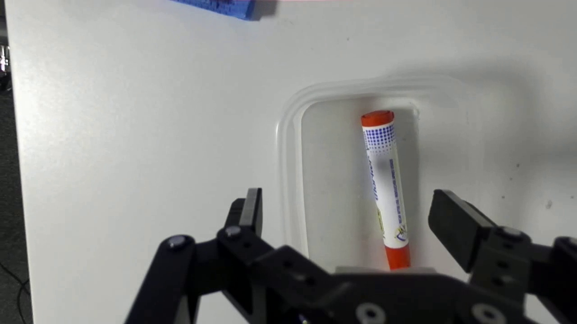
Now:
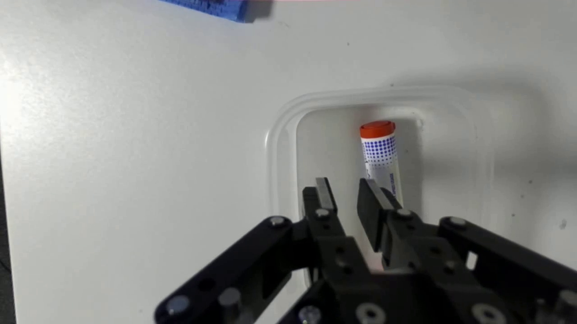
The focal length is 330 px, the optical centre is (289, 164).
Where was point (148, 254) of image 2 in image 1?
hidden
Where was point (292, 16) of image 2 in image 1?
[296, 14]
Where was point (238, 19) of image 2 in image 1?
[246, 17]
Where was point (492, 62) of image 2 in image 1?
[481, 54]
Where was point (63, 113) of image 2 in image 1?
[79, 108]
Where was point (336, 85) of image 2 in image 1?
[338, 78]
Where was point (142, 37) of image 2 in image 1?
[155, 35]
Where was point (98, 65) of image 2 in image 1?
[113, 63]
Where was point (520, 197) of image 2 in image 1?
[510, 180]
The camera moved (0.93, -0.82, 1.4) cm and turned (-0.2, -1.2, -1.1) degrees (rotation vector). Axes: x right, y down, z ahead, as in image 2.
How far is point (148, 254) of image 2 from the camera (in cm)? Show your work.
In image 1: hidden, so can't triangulate
Estimated depth: about 24.6 cm
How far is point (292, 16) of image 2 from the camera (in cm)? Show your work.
In image 1: (296, 14)
Lens distortion: small
With the camera's turn undone = (296, 14) rotated by (0.2, 1.2, 1.1) degrees = (306, 13)
Shift in x = 306 - 292 = 14 px
Pixels from centre = 306 - 289 = 17 px
Depth = (focal length * move right - pixels from centre * move ahead) / shift = (330 * 0.93 - 17 * 1.4) / 14 = (306.9 - 23.8) / 14 = 283.1 / 14 = 20.2 cm
